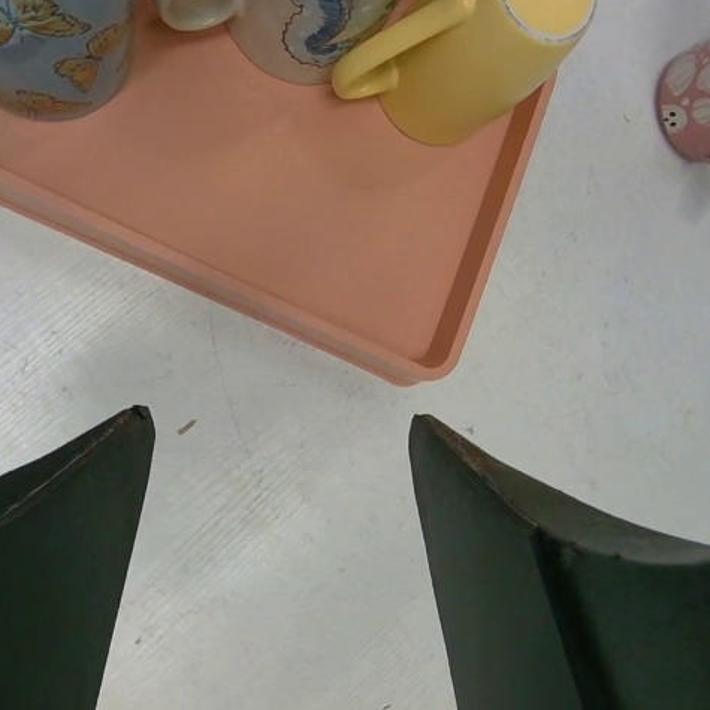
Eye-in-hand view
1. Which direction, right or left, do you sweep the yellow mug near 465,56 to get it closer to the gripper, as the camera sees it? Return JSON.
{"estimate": "left"}
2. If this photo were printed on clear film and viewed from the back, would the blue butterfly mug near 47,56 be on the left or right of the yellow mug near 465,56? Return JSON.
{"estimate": "right"}
